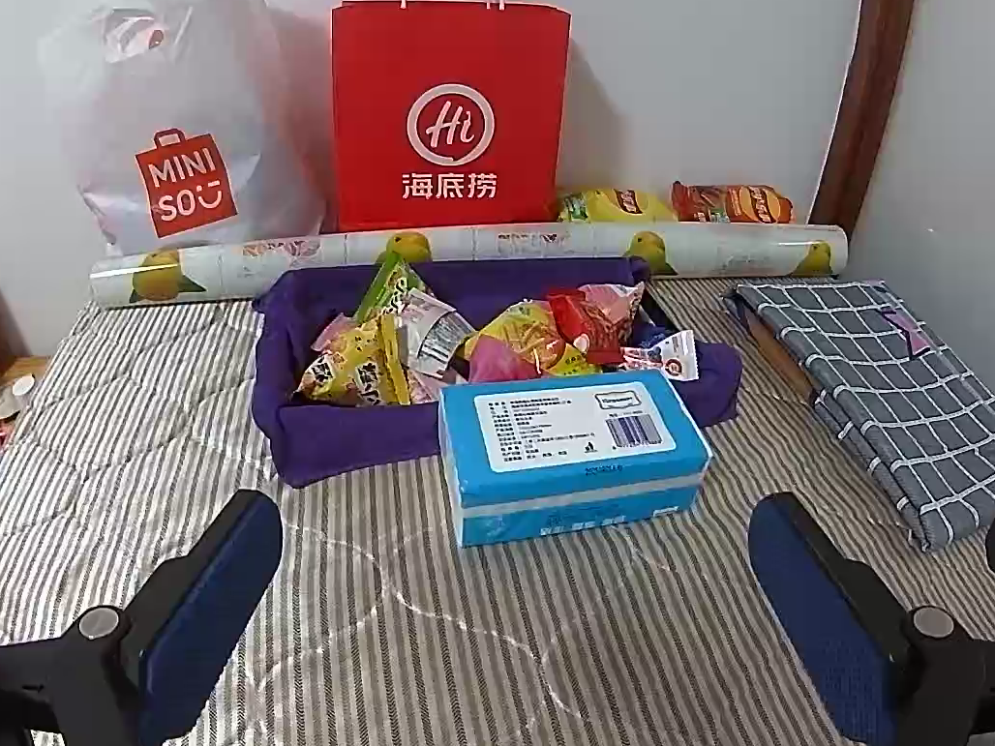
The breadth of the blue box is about 0.097 m.
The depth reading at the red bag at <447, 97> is 0.536 m.
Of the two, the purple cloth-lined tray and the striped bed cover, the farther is the purple cloth-lined tray.
